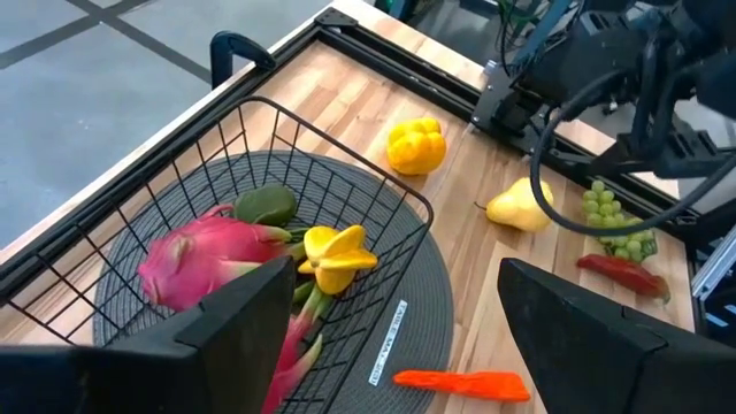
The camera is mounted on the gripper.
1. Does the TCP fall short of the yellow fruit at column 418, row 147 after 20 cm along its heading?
yep
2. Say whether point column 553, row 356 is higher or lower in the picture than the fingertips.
lower
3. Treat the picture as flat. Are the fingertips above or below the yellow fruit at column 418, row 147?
below
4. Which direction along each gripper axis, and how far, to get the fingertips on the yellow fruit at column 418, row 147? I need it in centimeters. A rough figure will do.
right 5 cm, down 4 cm, forward 40 cm
